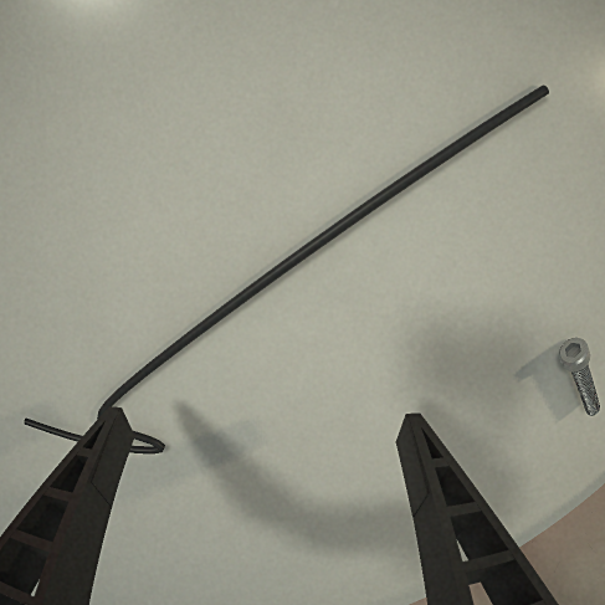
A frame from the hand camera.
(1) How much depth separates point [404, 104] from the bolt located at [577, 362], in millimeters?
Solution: 33 millimetres
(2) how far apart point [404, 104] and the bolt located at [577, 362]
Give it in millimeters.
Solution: 130 millimetres
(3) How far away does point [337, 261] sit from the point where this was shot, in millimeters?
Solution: 115 millimetres
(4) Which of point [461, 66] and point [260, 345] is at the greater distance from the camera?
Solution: point [260, 345]
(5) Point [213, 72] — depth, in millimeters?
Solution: 86 millimetres
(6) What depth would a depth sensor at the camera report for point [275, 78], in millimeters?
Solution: 89 millimetres
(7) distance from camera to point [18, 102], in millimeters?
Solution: 80 millimetres
